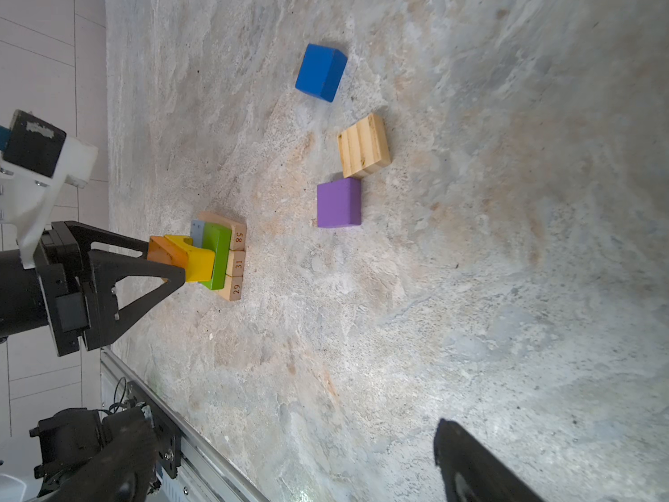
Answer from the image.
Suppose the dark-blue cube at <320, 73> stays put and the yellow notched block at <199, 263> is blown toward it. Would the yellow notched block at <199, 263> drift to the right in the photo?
yes

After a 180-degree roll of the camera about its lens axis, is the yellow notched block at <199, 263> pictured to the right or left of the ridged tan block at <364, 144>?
right

